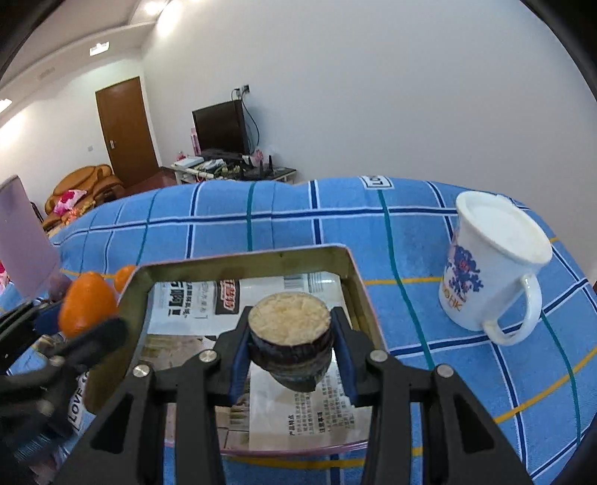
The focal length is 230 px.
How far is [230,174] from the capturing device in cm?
148.8

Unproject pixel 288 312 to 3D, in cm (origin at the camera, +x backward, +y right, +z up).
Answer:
(-10.4, -0.1, -2.6)

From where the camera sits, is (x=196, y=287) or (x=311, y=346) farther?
(x=196, y=287)

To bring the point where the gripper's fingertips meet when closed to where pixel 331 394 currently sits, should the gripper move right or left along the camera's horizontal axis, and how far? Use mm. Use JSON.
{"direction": "right", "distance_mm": 26}

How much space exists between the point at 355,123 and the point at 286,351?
1239mm

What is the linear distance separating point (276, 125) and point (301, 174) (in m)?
0.39

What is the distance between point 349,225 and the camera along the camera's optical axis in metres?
0.23

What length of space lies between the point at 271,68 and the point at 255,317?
163.7 cm

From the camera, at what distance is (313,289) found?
0.677 feet

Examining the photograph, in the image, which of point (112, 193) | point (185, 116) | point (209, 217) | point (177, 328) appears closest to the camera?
point (177, 328)

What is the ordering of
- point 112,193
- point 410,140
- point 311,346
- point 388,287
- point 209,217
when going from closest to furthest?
point 311,346
point 388,287
point 209,217
point 410,140
point 112,193

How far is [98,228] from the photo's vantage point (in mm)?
283

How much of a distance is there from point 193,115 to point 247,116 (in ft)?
2.40

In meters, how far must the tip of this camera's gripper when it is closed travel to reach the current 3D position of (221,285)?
0.11

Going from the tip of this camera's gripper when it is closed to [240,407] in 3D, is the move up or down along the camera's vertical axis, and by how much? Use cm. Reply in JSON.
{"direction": "down", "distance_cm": 6.8}

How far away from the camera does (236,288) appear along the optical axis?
0.690ft

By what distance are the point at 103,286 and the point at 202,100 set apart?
2458 millimetres

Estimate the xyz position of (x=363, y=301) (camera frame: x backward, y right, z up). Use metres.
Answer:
(-0.147, 0.049, -0.031)

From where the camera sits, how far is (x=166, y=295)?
20.5 cm

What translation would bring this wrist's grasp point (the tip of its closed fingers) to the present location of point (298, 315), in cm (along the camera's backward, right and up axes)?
(2.7, 0.2, 0.9)

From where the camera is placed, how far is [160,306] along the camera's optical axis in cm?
19.8

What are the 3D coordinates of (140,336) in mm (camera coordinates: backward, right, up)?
(-171, -142, -76)

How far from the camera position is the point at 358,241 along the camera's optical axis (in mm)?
231

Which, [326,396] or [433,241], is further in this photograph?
[433,241]

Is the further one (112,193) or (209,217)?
(112,193)

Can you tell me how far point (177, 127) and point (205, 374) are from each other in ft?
10.90

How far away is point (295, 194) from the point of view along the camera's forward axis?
0.26 m
